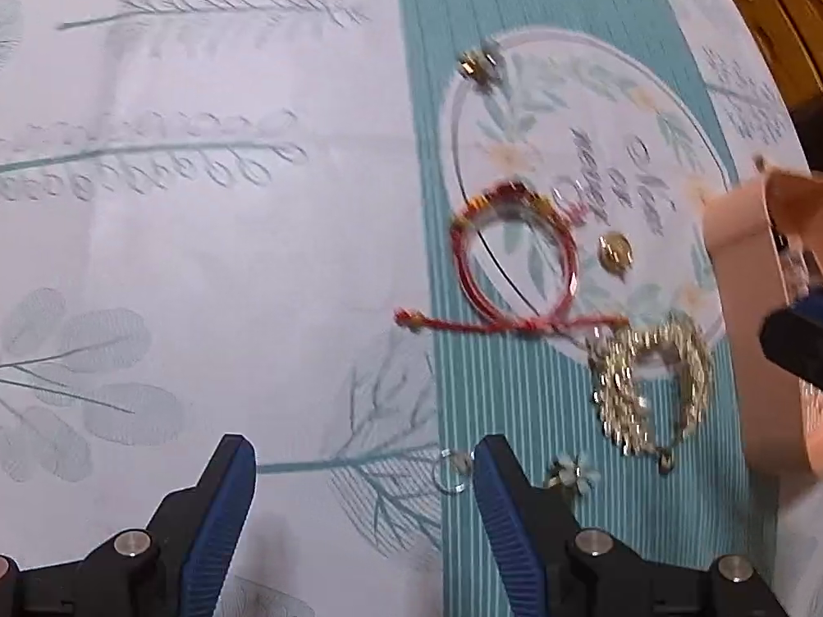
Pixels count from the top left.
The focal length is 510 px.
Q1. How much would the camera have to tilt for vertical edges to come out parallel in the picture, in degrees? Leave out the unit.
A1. 70

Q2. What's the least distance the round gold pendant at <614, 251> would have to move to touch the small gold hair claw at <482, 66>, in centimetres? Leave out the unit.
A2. 9.1

